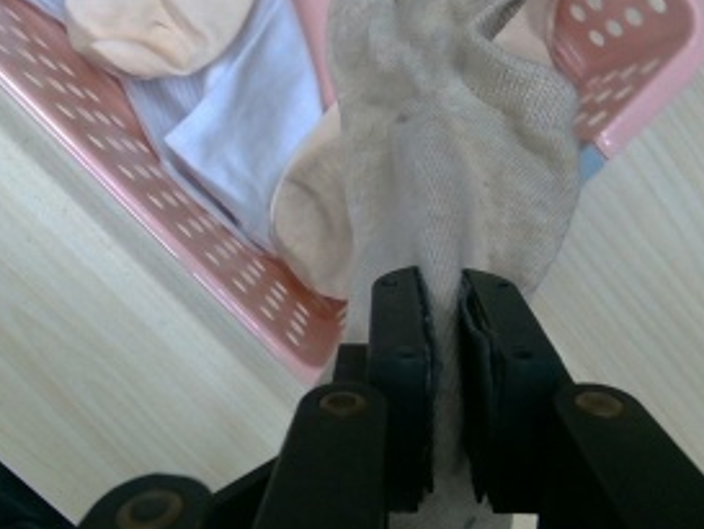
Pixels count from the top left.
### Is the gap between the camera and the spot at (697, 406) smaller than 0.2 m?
nope

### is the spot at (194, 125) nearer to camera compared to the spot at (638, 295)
yep

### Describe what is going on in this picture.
A black two-fingered gripper is pinching a grey sock-like piece of fabric. Behind it, a pink basket with small holes in its sides holds more items in beige and pale blue. It all sits above a light wood-grain surface.

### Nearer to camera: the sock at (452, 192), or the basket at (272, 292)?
the sock

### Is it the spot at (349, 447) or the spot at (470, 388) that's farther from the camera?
the spot at (470, 388)

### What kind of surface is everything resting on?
A pale, wood-grain surface

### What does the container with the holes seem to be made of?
It seems to be made of plastic.

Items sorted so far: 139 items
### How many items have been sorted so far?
So far, 139 items have been sorted.

